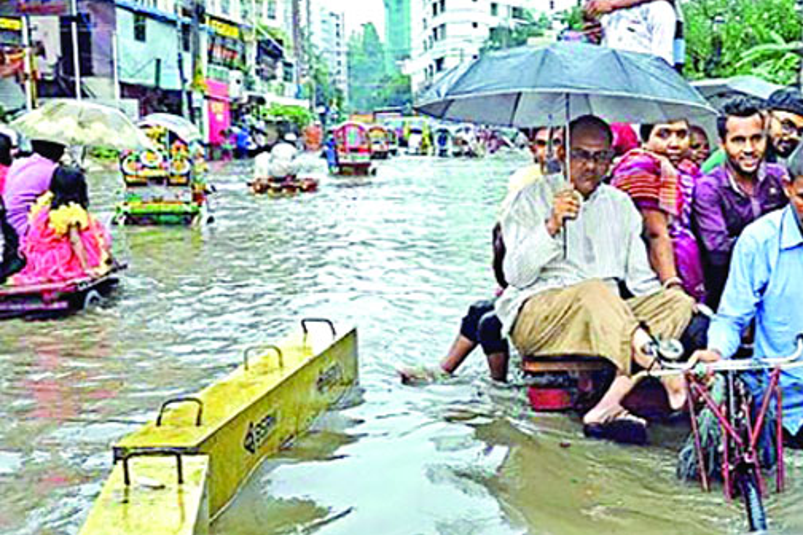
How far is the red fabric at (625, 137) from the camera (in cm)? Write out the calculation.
Edge pixels: (621, 122), (621, 156)
True size ≈ 21.3 cm
Size in the image = 156 − 122 = 34 px
Focal length ≈ 1130 px
Depth = focal length × true size / size in the image = 1130 × 21.3 / 34 = 707.9 cm
